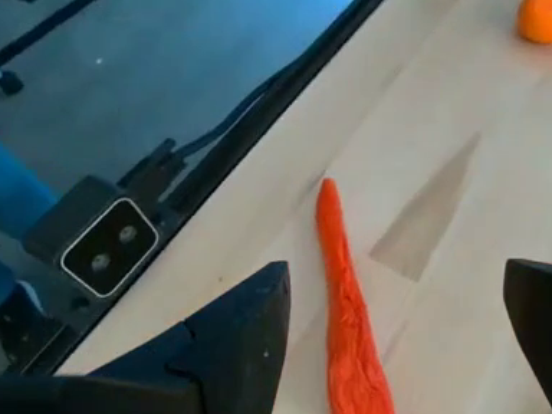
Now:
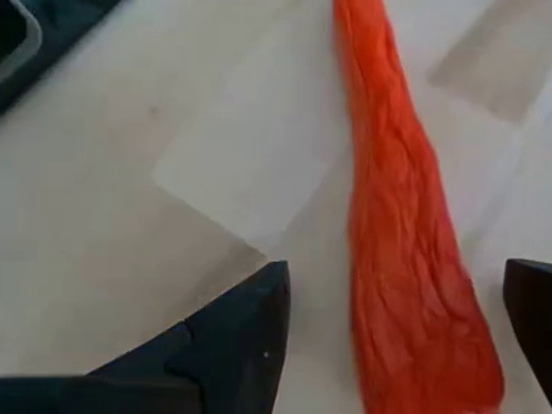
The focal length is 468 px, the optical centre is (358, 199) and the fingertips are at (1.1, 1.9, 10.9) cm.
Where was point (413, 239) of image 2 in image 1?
[354, 355]
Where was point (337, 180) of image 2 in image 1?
[320, 321]
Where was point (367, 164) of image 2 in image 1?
[335, 312]
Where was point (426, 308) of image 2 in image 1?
[359, 389]
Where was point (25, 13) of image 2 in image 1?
[151, 227]
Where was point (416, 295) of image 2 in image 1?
[357, 380]
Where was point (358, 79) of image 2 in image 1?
[329, 259]
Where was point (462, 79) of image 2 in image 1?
[387, 256]
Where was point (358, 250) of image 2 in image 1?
[330, 358]
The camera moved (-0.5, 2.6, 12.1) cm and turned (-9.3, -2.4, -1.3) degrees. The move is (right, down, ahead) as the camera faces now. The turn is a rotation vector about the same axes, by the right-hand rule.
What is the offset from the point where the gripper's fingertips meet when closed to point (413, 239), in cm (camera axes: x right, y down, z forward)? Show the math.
In image 1: (354, 355)
Lens distortion: too large to triangulate
Depth by eye ≈ 10.2 cm
Right of the camera = (x - centre x) × depth / focal length = (413 - 358) × 10.2 / 468 = 1.2 cm
Down from the camera = (y - centre y) × depth / focal length = (239 - 199) × 10.2 / 468 = 0.9 cm
Offset = (right, down, depth) - fingertips = (1.2, 0.9, 10.2) - (1.1, 1.9, 10.9) = (0.1, -1.0, -0.7) cm
Between the fingers? maybe
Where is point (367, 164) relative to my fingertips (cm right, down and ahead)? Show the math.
In image 1: (335, 312)
Lens distortion: small
Corrected for the turn = (335, 312) rotated by (9.3, 2.4, 1.3) degrees = (353, 234)
Disparity in y = 234 - 164 = 70 px
Pixels from centre = 234 - 199 = 35 px
Depth = (focal length × move down - pixels from centre × move ahead) / disparity = (468 × 2.6 - 35 × 12.1) / 70 = (1216.8 - 423.5) / 70 = 793.3 / 70 = 11.3 cm
Right of the camera = (x - centre x) × depth / focal length = (367 - 358) × 11.3 / 468 = 0.2 cm
Down from the camera = (y - centre y) × depth / focal length = (164 - 199) × 11.3 / 468 = -0.8 cm
Offset = (right, down, depth) - fingertips = (0.2, -0.8, 11.3) - (1.1, 1.9, 10.9) = (-0.9, -2.7, 0.4) cm
Between the fingers? no
